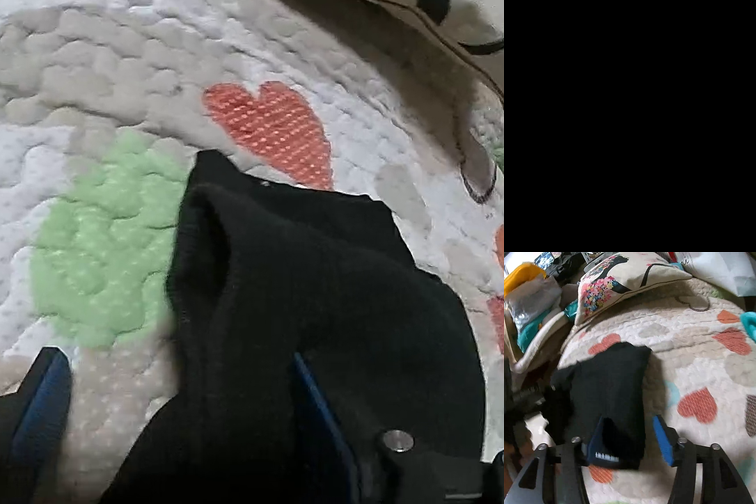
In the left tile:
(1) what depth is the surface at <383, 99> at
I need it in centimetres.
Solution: 32.4 centimetres or so.
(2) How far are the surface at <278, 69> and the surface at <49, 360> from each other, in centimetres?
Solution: I get 22.3 centimetres.
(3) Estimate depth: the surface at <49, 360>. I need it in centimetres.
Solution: The depth is 10.4 centimetres.
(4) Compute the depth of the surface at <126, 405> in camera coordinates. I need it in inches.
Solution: Its depth is about 5.0 inches.
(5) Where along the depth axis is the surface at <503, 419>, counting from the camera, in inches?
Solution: 12.8 inches from the camera.
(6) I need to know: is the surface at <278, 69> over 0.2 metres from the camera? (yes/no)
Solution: yes
